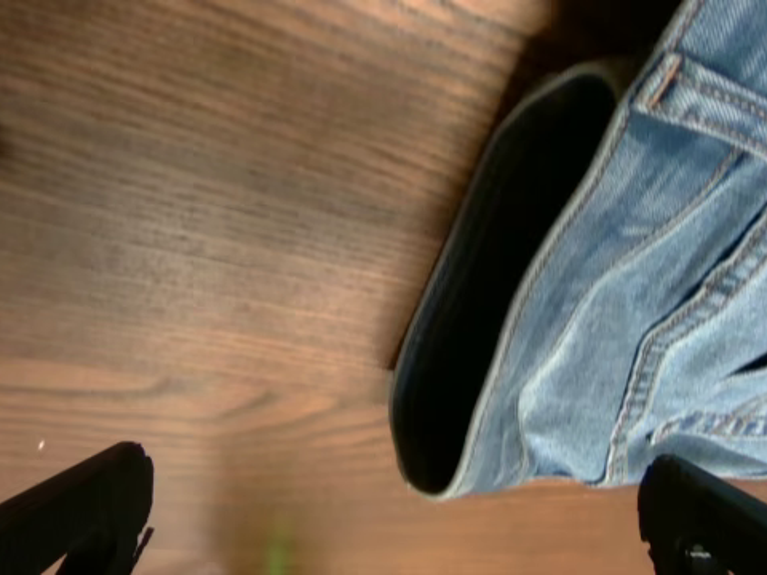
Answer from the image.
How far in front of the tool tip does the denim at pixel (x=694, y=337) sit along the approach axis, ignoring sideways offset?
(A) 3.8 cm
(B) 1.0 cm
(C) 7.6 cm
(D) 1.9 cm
C
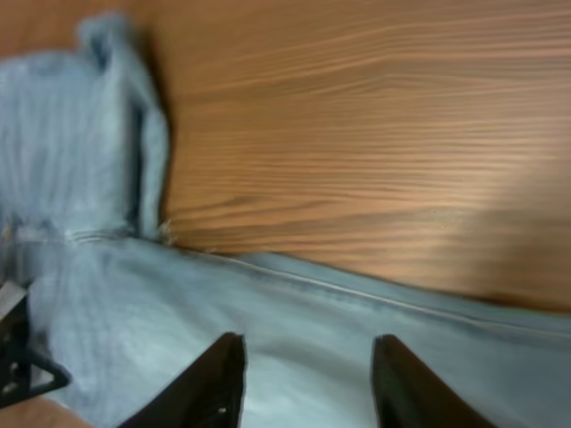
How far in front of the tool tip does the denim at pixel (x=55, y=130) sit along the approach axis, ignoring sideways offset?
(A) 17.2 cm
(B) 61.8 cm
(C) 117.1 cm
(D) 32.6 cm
D
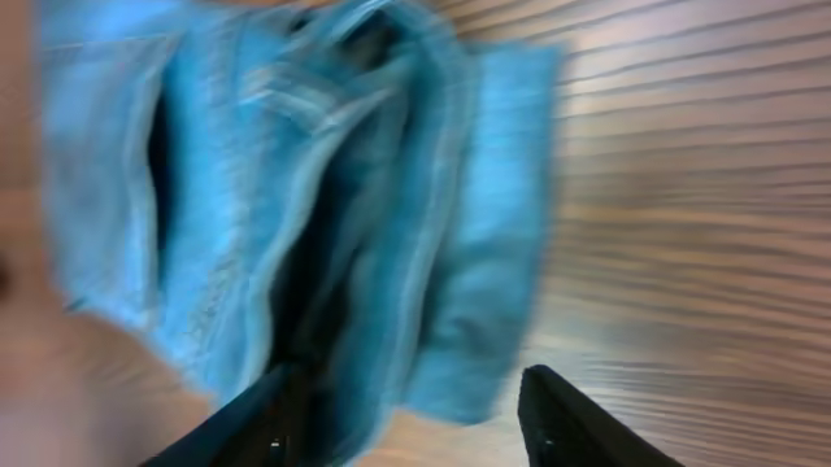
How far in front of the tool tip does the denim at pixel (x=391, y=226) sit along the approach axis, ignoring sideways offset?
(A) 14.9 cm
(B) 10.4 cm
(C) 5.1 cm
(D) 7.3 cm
B
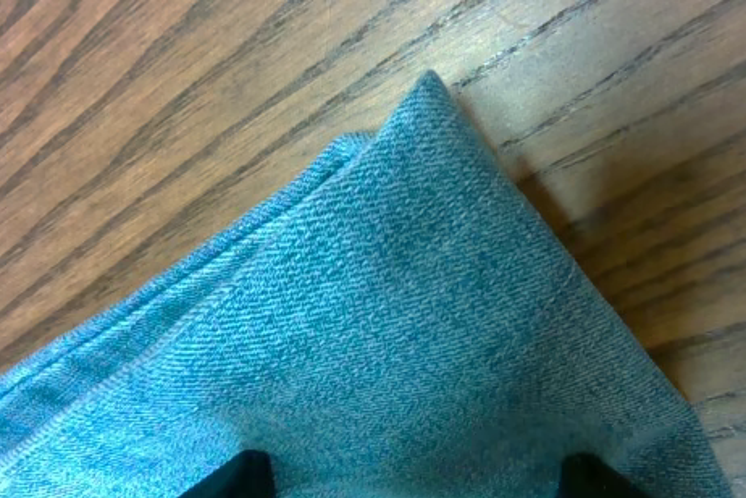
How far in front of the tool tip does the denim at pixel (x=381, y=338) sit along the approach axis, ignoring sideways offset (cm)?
1.0 cm
